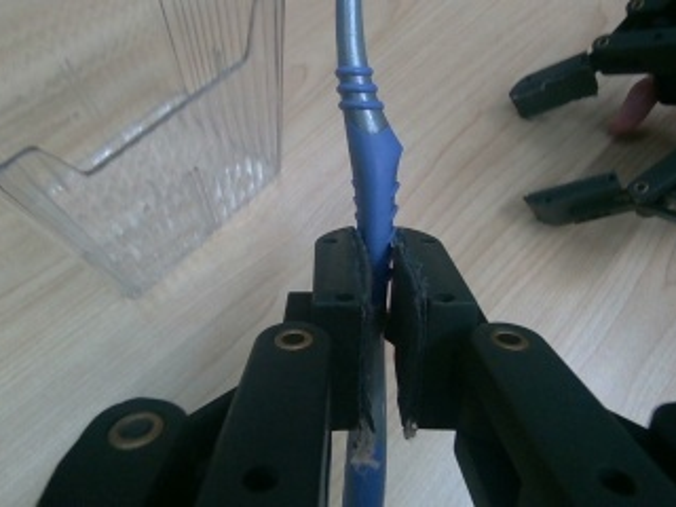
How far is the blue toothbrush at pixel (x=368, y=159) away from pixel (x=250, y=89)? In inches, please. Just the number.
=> 3.6
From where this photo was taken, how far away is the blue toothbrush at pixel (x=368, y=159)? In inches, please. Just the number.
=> 3.6
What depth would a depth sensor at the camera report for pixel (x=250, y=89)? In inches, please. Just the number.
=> 6.5
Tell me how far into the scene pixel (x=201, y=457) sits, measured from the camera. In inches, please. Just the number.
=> 2.5
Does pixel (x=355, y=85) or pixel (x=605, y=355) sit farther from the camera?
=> pixel (x=605, y=355)
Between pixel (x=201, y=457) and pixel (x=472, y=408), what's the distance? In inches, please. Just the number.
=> 1.7
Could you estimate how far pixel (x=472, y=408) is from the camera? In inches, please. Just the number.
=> 3.0
